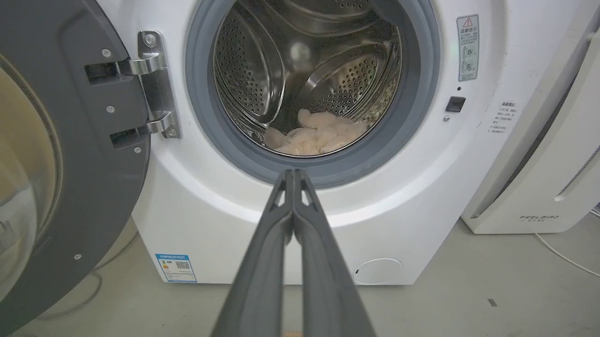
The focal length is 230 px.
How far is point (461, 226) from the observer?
797 millimetres

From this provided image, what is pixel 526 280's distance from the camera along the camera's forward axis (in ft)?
2.07

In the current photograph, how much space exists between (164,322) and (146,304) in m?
0.07

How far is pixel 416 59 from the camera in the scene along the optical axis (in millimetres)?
305

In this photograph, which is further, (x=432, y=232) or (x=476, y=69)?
(x=432, y=232)

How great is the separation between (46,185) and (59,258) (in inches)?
4.10

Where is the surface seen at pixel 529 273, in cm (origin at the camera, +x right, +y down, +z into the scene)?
(68.6, 32.9, 64.8)

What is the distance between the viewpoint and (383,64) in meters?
0.66

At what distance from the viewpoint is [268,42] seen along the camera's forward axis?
618 millimetres

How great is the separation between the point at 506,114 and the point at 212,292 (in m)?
0.68

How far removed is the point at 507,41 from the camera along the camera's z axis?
0.883 ft

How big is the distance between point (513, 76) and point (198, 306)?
71.9cm

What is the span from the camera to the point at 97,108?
236 millimetres

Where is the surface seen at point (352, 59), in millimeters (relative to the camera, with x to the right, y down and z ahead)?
(153, -296, 654)

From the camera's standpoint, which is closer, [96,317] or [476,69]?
[476,69]

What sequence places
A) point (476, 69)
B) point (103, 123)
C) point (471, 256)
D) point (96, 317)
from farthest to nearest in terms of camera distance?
point (471, 256), point (96, 317), point (476, 69), point (103, 123)

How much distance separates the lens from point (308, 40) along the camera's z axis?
619mm

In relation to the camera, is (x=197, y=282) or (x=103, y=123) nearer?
(x=103, y=123)

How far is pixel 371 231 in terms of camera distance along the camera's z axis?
0.45 meters

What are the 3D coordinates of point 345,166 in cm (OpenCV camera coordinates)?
(8.3, 0.6, 40.6)

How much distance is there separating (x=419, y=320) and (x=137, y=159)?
0.66 metres

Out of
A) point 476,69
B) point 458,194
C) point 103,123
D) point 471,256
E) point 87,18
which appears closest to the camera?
point 87,18

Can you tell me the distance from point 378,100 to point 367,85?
5.5cm
